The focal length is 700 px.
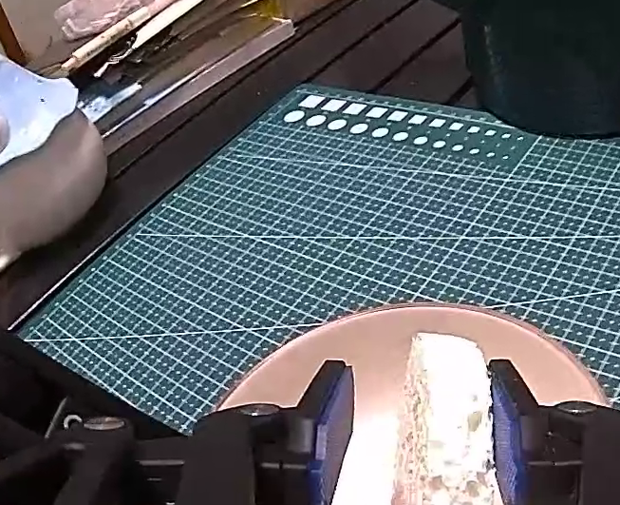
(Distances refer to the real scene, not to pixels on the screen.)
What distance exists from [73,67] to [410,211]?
0.284m

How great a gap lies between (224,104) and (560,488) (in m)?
0.444

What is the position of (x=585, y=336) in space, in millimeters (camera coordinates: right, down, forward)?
(105, 33, 256)

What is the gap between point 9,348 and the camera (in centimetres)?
13.1

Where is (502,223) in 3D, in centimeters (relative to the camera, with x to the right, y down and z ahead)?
(8.9, -1.3, 31.9)

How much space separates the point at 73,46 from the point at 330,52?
0.676 ft

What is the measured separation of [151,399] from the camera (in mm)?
302

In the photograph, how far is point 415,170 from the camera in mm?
370

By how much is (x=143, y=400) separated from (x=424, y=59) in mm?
299

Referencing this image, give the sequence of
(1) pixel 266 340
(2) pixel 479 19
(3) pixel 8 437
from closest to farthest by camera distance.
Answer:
(3) pixel 8 437 → (1) pixel 266 340 → (2) pixel 479 19

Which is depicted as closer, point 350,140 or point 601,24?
point 601,24

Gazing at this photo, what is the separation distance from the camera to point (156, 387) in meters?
0.307

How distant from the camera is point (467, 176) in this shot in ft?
1.157

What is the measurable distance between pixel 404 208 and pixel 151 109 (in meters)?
0.245

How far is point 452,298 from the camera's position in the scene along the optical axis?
11.57 inches

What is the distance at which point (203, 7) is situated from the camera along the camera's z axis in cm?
51.5

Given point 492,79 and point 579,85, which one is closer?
point 579,85

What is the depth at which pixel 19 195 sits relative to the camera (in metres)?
0.388

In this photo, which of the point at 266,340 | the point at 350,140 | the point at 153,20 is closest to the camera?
the point at 266,340

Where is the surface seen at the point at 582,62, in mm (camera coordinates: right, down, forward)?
(136, -96, 328)

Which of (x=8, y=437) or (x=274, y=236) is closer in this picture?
(x=8, y=437)

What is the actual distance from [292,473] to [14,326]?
1.077 ft

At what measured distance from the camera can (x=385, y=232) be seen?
1.109 ft
